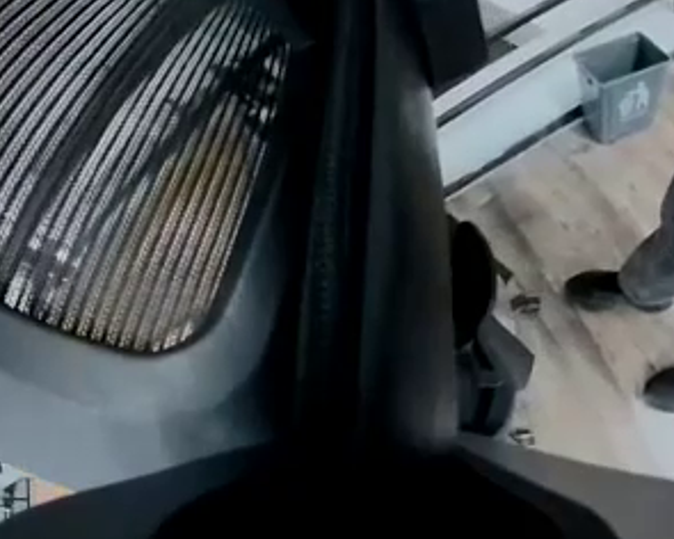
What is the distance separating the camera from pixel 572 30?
953mm

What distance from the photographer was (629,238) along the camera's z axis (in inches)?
33.10

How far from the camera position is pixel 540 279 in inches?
38.47

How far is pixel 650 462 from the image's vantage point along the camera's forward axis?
2.015 ft

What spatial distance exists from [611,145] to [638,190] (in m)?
0.212

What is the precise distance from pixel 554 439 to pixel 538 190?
2.710 feet

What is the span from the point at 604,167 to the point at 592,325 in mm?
559

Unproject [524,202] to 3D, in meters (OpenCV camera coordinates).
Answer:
(0.657, -0.243, 1.096)

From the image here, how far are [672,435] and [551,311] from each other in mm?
496

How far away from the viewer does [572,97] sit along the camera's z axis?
1036 mm

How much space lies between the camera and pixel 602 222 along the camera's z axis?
90.8 centimetres

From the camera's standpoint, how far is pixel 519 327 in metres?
0.968

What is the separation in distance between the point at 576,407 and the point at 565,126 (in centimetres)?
100.7

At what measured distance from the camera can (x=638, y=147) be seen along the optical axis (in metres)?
0.895

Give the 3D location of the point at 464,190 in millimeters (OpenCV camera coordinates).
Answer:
(492, -310, 1258)

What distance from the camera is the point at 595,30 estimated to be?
3.001ft

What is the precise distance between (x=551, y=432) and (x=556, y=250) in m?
0.567

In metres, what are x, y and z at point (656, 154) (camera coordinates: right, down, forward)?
(1.069, -0.401, 0.849)
